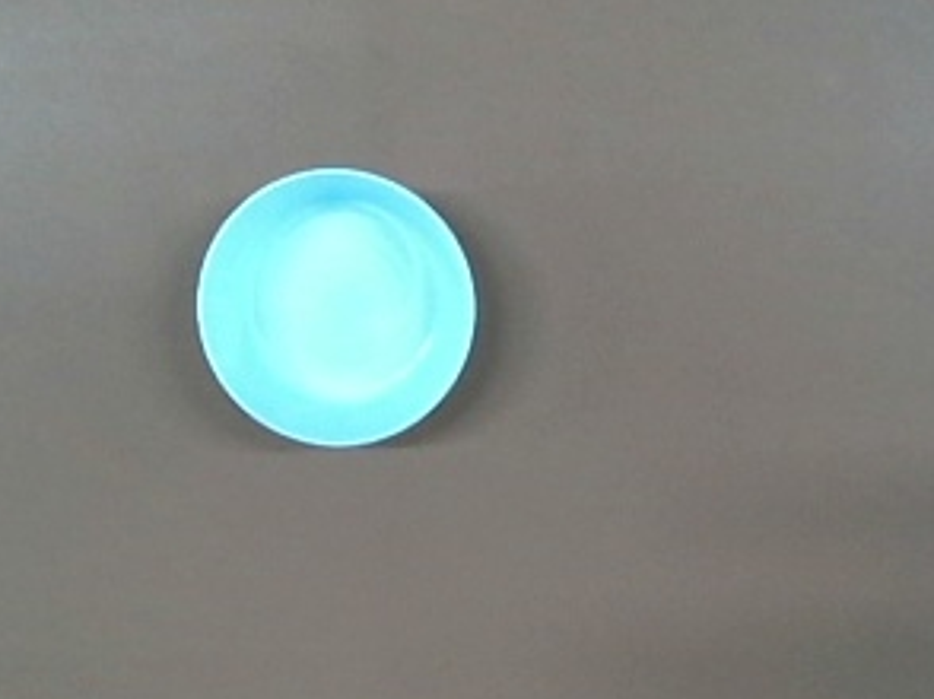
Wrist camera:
the blue bowl seen at <335, 287> span across	0.123 metres.
